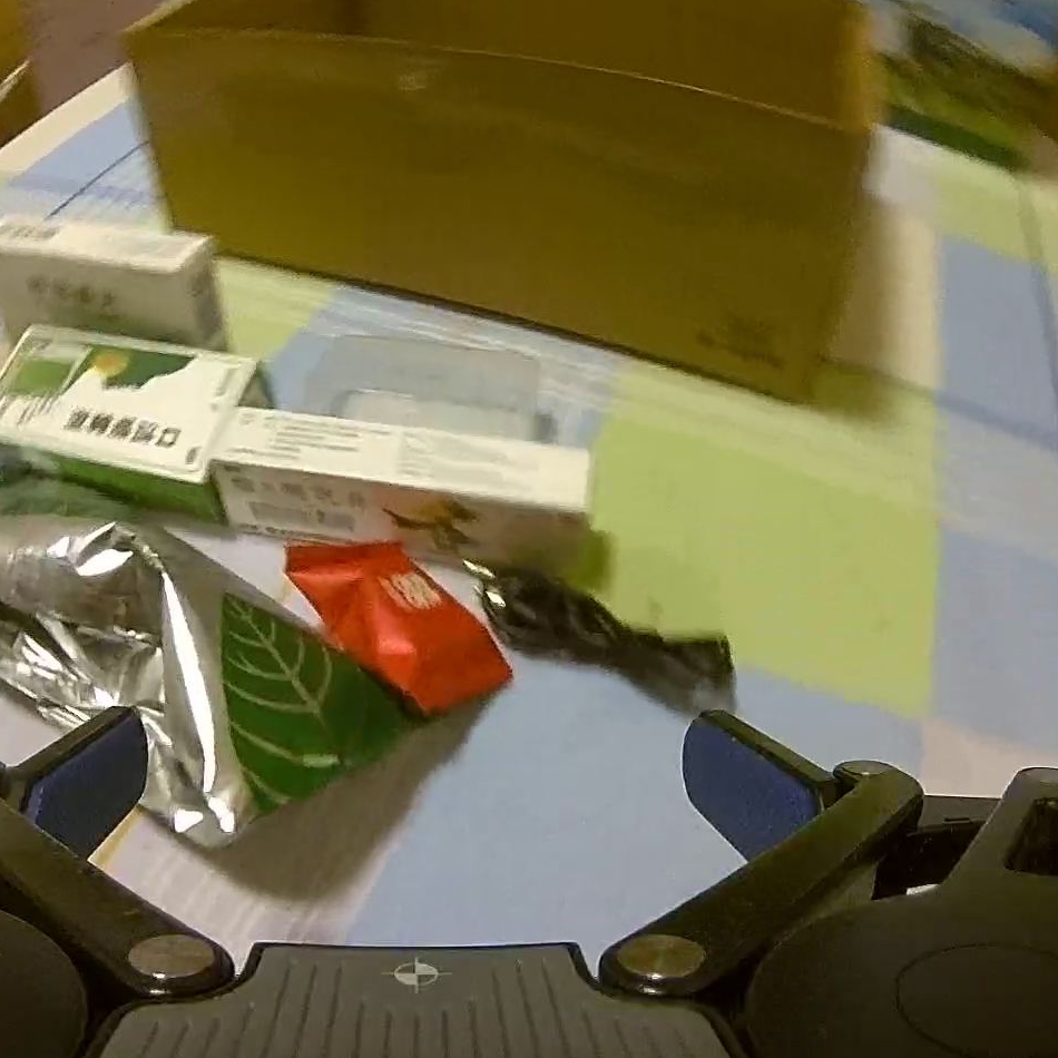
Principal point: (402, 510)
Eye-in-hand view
Query: Write the position of the red candy packet relative to the camera as x, y, z, in centimeters, using the axes x right, y down, z forward.
Result: (-1.0, 2.7, 25.0)
